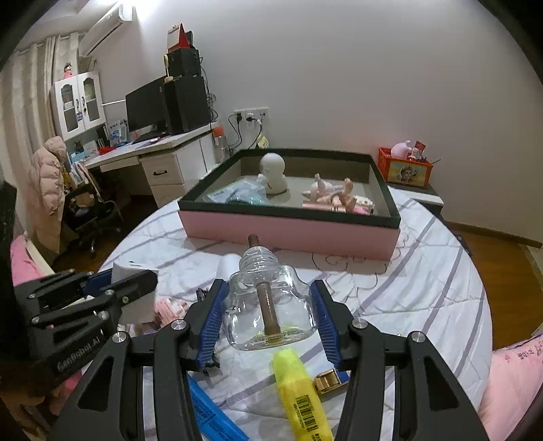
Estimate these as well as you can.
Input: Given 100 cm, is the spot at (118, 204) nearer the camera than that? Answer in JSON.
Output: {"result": false}
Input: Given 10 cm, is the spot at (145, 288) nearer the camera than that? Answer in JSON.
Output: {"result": false}
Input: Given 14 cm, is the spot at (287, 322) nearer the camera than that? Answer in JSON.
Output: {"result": true}
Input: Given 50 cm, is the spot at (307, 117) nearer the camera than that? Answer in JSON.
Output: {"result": false}
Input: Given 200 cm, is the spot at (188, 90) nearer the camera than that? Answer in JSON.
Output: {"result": true}
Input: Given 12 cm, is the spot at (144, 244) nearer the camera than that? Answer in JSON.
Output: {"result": false}
